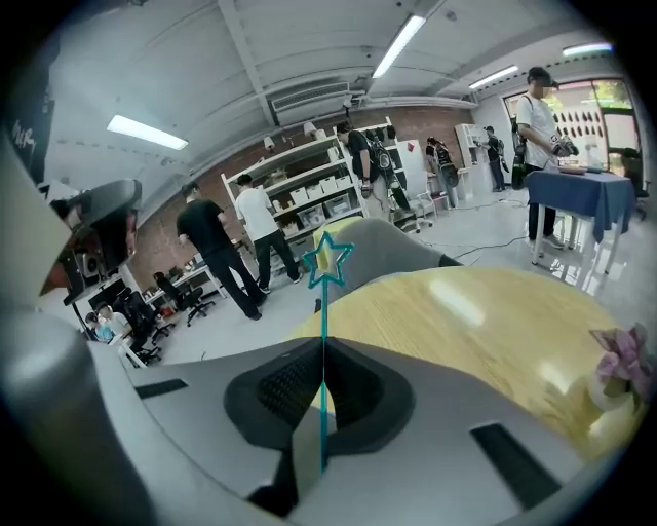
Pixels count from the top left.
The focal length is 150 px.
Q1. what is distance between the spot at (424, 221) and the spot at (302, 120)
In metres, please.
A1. 3.029

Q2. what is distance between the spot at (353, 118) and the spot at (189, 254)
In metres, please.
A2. 4.896

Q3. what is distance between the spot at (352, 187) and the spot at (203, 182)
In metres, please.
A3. 3.151

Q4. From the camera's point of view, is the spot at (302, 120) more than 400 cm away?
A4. no

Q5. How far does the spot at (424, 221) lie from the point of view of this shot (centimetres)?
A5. 242.3

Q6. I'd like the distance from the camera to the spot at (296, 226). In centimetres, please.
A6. 257.9

